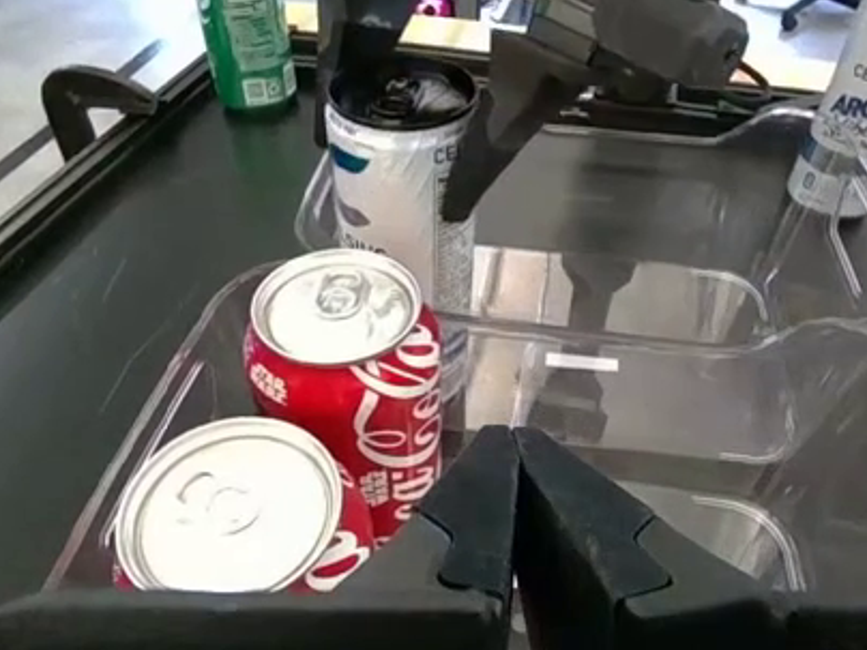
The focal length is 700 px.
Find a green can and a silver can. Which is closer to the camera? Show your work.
Green can: at (239, 3), depth ≈ 50.8 cm
Silver can: at (230, 507), depth ≈ 16.7 cm
Comparison: 16.7 < 50.8
Closer: silver can
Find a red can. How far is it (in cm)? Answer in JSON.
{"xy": [344, 346], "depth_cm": 20.8}
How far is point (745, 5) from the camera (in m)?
3.23
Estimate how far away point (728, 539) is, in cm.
30.4
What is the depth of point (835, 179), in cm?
34.6
